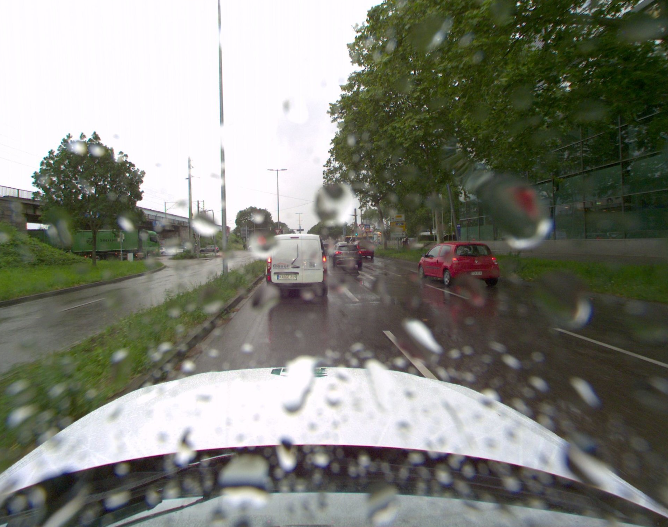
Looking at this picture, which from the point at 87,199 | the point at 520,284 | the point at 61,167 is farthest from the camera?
the point at 87,199

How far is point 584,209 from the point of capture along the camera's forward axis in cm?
3572

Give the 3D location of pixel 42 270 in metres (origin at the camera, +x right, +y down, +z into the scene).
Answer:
(-15.96, 0.43, 16.79)

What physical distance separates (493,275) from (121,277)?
57.2ft

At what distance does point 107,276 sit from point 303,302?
13.3 m

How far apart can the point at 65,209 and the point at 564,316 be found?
84.4ft

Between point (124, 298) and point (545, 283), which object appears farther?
point (545, 283)

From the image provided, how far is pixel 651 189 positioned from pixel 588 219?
59.1 feet

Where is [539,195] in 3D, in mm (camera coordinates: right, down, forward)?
(20829, -6982, 37381)

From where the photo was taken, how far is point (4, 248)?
60.6 ft

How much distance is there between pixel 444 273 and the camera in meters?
12.2

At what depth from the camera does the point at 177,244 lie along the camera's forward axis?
71.6 metres

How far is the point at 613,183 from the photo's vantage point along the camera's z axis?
28.5m

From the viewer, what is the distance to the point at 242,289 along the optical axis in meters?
9.65

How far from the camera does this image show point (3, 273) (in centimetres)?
1497

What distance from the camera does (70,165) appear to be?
18847 mm

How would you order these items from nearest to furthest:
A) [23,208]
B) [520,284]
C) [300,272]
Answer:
[300,272] < [520,284] < [23,208]

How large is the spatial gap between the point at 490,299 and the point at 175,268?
21047 millimetres

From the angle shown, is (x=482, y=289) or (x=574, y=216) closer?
(x=482, y=289)

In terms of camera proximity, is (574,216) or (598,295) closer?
(598,295)

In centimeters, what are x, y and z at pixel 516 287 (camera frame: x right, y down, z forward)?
(638, 79, 1314)

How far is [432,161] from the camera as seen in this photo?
1984 cm

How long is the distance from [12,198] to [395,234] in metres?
36.4
